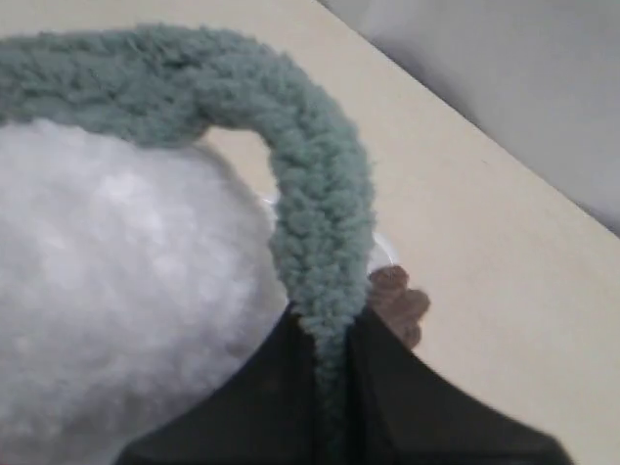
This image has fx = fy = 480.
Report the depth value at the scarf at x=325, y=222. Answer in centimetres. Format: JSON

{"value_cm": 10.1}

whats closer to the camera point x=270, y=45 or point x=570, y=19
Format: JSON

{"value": "point x=570, y=19"}

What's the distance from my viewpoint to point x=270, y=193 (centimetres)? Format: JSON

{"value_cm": 31.0}

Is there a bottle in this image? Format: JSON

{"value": false}

